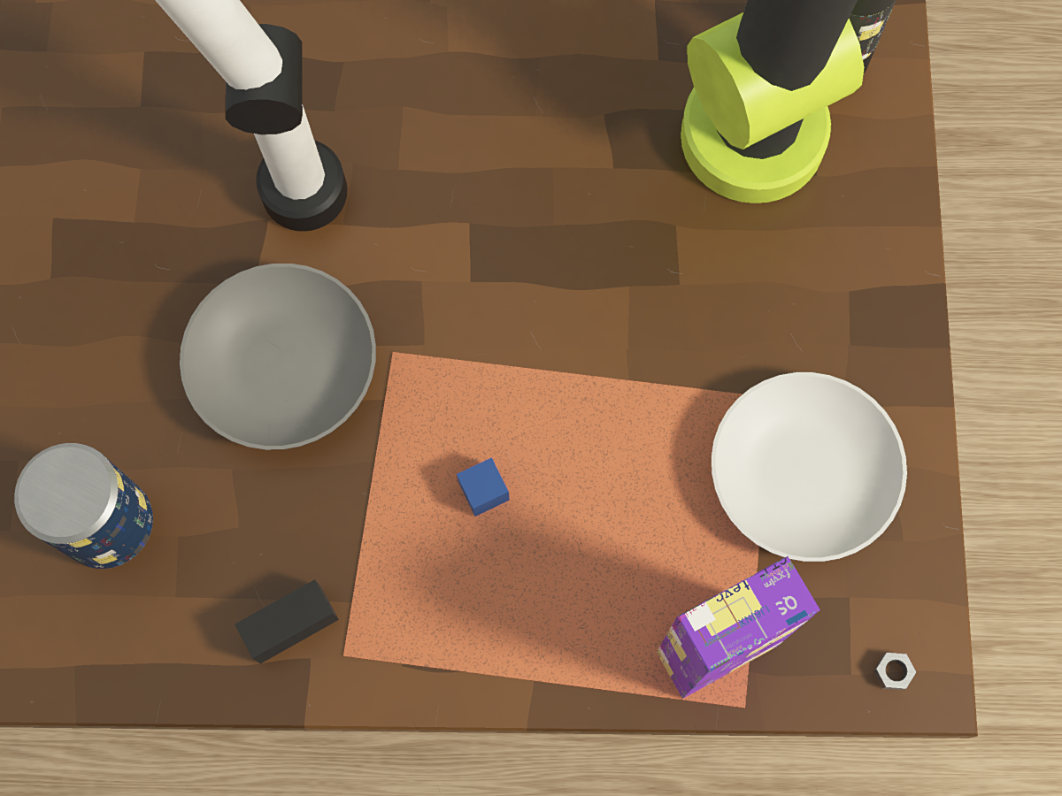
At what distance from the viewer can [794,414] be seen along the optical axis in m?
1.19

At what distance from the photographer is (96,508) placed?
107.1 centimetres

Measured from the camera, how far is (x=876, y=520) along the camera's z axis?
115.4 centimetres

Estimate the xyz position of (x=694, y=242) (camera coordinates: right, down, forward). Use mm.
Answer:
(135, -128, 1244)

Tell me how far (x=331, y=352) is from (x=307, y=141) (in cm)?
17.2

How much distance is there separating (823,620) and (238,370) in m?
0.50

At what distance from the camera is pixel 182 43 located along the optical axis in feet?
4.26

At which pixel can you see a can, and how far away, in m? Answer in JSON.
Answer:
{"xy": [83, 506], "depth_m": 1.072}

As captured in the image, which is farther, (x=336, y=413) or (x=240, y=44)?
(x=336, y=413)

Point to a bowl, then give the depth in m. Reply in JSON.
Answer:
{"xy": [809, 466], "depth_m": 1.184}

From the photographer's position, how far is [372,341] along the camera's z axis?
1.19 metres

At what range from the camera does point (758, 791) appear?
1944 mm

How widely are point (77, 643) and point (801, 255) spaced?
652 mm

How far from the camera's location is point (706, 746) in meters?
1.96

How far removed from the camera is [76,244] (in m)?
1.25

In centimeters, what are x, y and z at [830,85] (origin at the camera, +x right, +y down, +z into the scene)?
(22.3, -23.3, 112.4)

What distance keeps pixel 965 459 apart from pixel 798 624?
114.4 centimetres

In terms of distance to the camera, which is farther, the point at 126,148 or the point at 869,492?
the point at 126,148
